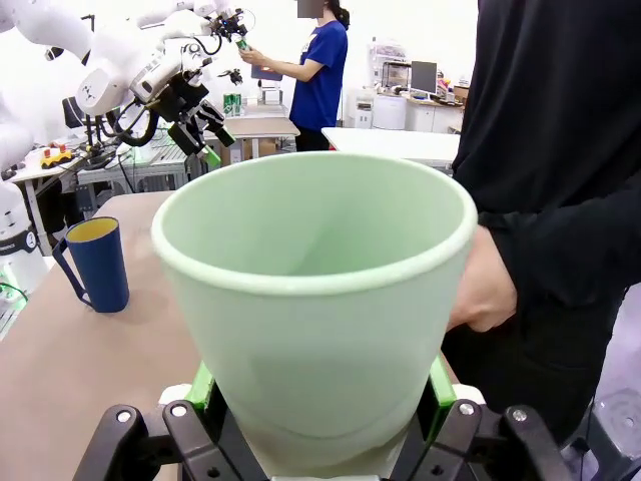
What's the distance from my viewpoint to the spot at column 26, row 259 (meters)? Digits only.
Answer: 0.622
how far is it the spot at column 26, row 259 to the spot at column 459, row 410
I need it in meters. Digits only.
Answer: 0.885
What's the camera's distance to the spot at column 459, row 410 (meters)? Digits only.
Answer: 0.092
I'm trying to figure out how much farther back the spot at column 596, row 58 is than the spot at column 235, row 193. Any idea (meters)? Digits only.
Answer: 0.137
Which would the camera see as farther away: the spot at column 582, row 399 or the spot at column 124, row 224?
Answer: spot at column 124, row 224
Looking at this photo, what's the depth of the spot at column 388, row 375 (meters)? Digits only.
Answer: 0.077
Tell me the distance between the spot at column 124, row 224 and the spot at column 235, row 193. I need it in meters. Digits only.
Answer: 0.688
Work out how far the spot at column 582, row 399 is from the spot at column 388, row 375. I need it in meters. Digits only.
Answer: 0.490
